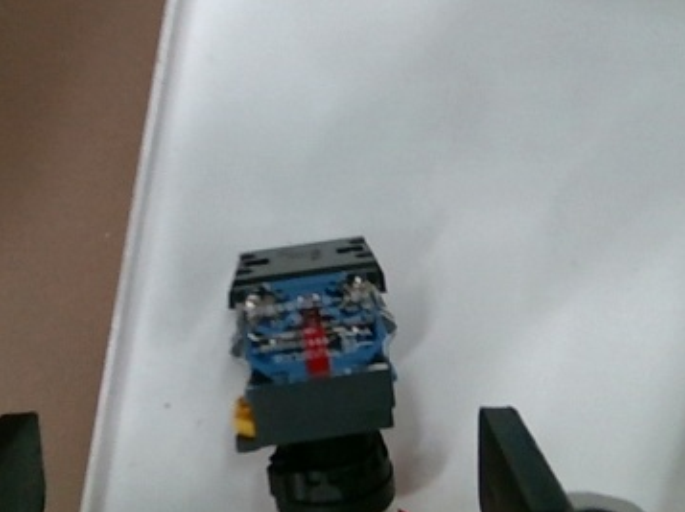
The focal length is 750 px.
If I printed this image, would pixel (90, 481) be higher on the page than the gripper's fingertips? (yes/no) No.
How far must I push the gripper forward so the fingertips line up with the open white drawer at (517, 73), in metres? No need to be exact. Around 0.07m forward.
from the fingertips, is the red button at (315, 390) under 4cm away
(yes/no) Yes
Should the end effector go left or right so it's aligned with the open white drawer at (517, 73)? My answer: right.
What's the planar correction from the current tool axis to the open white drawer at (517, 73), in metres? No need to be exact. It's 0.07m right and 0.08m up.
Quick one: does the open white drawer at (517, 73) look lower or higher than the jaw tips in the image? In the image, the open white drawer at (517, 73) appears higher than the jaw tips.
